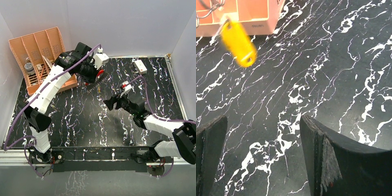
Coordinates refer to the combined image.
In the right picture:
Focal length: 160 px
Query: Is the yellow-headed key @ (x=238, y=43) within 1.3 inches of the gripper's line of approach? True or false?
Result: False
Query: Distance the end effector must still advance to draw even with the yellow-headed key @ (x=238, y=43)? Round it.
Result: 5 centimeters
